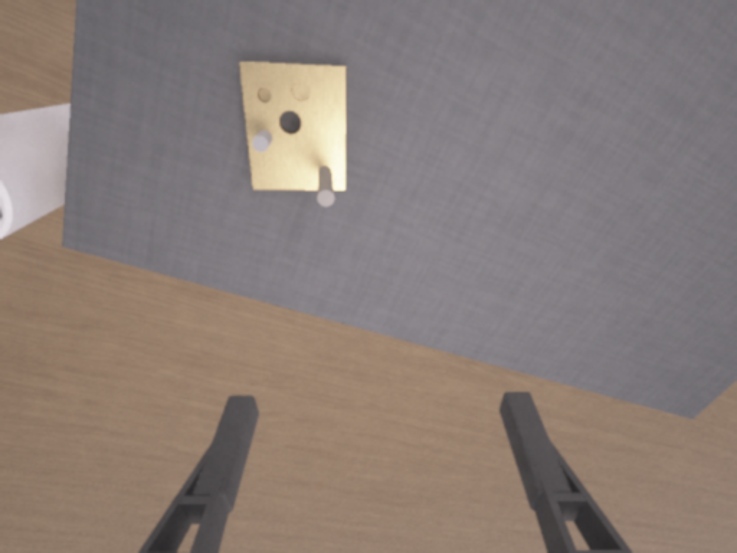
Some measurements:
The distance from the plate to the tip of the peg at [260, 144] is 1.0 inches.
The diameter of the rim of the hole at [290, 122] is 0.7 inches.
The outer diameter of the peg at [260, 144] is 0.4 inches.
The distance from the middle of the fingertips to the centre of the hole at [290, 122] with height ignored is 2.6 inches.
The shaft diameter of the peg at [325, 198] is 0.4 inches.
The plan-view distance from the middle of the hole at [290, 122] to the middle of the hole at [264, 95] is 1.0 inches.
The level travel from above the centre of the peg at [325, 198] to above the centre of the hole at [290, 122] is 1.8 inches.
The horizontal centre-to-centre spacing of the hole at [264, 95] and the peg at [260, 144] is 1.2 inches.
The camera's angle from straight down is 30°.
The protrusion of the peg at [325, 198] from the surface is 2.7 inches.
